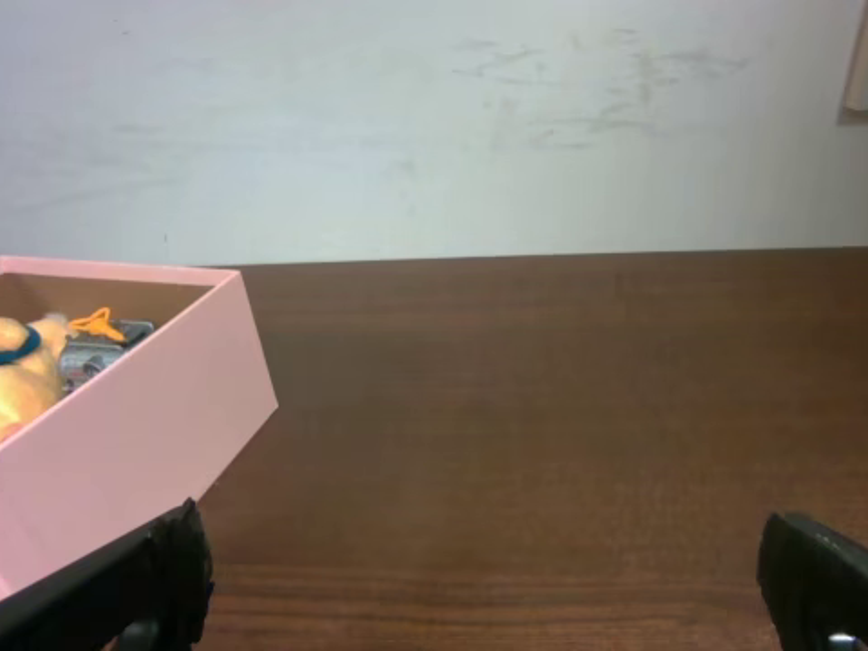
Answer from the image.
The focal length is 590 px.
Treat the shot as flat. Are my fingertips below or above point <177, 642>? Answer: above
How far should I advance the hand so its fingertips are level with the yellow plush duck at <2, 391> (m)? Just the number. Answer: 0.211
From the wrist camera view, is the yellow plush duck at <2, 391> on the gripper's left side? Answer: yes
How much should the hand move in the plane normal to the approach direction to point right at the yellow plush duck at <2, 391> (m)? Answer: left 0.279 and down 0.101
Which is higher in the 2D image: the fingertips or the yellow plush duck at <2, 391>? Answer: the yellow plush duck at <2, 391>
